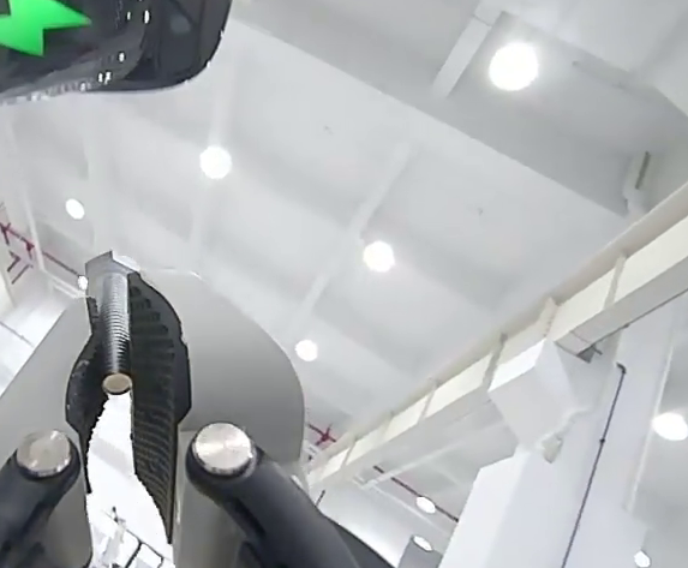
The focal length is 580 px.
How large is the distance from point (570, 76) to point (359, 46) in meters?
1.506

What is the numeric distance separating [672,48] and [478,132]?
124.7 centimetres

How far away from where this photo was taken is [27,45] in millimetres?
256

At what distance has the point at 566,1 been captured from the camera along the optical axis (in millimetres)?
3998

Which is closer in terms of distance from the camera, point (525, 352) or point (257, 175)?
point (525, 352)

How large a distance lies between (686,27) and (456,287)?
2726 millimetres

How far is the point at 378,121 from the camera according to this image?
491.3 centimetres

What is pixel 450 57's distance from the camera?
4.621 meters

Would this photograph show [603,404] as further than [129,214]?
No

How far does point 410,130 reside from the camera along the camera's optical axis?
486.7 cm

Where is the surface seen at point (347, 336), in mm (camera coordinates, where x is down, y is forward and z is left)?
(639, 7087, 28)

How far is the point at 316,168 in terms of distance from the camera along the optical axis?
5.471 m

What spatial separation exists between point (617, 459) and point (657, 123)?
98.08 inches

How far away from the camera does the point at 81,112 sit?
5.818 meters

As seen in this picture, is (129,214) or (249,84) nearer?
(249,84)

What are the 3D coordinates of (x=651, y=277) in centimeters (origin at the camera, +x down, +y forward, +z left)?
(-2.4, 427.8, -188.2)

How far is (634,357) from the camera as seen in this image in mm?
5270
